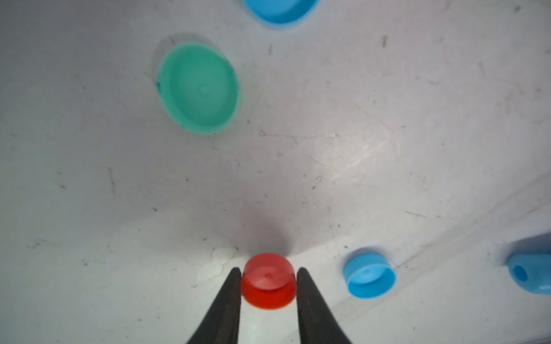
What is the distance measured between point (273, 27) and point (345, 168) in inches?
2.29

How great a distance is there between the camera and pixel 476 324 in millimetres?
139

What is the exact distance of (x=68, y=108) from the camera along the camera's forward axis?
72mm

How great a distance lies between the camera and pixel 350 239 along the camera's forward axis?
0.336 feet

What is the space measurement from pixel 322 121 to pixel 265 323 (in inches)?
5.23

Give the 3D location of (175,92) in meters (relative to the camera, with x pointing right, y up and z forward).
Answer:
(-0.034, 0.025, 0.068)

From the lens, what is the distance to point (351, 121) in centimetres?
7.6

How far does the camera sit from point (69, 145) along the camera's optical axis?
78mm

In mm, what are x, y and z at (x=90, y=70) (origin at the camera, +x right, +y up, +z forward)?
(-63, 32, 67)

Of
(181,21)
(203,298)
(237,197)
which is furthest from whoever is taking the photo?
(203,298)

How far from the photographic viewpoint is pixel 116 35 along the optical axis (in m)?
0.063

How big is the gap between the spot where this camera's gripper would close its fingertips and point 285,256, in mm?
15

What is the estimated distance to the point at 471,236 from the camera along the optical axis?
0.339 feet

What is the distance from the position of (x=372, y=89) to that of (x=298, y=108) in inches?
1.10

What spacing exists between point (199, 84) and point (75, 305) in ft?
0.510

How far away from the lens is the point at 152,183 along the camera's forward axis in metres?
0.086

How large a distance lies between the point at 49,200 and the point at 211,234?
7.5 cm

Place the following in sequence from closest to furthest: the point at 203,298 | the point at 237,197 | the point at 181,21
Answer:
1. the point at 181,21
2. the point at 237,197
3. the point at 203,298

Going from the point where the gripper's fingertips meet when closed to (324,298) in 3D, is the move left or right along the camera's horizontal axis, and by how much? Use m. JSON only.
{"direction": "right", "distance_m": 0.034}

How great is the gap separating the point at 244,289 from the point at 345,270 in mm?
59

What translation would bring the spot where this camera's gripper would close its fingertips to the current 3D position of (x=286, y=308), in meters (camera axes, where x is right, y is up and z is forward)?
(0.010, -0.035, 0.031)

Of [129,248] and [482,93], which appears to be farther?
[129,248]

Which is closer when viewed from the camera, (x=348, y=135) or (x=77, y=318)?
(x=348, y=135)

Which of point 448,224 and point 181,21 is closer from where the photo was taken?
point 181,21

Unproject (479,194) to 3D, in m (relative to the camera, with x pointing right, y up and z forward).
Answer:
(0.100, -0.011, 0.092)

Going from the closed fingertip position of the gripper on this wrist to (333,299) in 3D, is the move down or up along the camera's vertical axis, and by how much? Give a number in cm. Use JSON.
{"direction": "down", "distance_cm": 2.8}

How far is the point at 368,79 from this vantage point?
70 millimetres
